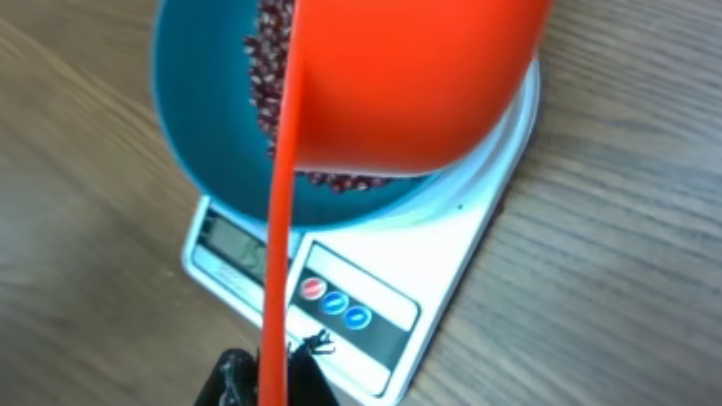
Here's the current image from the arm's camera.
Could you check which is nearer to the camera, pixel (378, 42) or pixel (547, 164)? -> That would be pixel (378, 42).
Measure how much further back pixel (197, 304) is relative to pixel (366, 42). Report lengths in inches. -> by 11.2 inches
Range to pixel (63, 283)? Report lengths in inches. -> Its depth is about 17.1 inches.
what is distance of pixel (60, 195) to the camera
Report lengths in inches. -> 17.4 inches from the camera.
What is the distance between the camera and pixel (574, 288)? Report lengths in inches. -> Roughly 11.7 inches.
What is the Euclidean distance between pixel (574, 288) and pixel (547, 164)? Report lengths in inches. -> It comes to 2.3 inches.
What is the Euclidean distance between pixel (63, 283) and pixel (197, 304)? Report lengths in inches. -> Best guess: 5.0 inches.
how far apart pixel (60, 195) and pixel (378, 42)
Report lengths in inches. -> Estimated: 16.3 inches.
